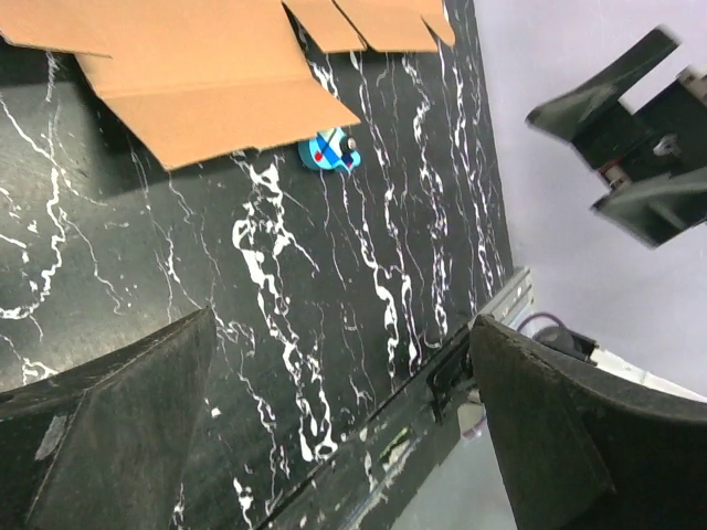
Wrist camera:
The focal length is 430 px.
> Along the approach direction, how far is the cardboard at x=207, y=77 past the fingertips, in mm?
197 mm
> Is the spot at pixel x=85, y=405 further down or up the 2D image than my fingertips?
Down
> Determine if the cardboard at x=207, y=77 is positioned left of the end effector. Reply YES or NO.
YES
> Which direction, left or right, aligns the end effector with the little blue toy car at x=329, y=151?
Left
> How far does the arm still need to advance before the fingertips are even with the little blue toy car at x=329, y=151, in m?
0.225 m
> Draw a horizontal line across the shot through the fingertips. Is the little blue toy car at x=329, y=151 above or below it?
Above
